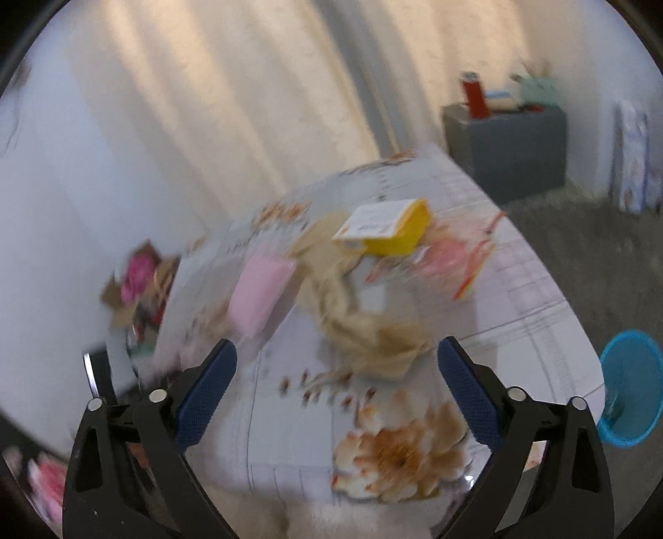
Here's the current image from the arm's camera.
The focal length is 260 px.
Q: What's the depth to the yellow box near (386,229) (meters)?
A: 0.299
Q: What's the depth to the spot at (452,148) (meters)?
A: 0.936
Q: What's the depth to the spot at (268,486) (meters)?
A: 0.169
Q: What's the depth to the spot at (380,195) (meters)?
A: 0.415
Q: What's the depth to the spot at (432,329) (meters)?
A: 0.222
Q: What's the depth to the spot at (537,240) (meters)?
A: 0.710
